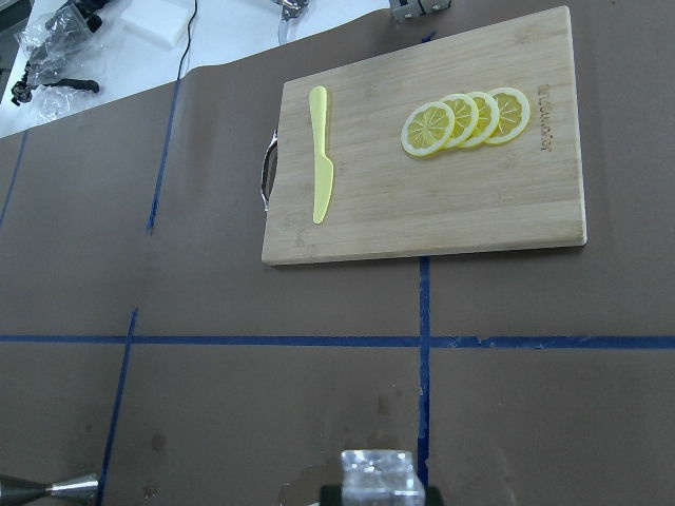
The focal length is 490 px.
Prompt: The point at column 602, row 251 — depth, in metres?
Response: 0.41

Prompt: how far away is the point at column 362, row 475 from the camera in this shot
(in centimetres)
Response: 14

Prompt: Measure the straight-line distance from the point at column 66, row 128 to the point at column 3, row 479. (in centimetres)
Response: 60

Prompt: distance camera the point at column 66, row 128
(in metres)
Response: 0.87

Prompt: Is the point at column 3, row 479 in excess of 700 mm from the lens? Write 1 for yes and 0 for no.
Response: 0

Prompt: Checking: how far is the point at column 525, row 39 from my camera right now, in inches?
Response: 19

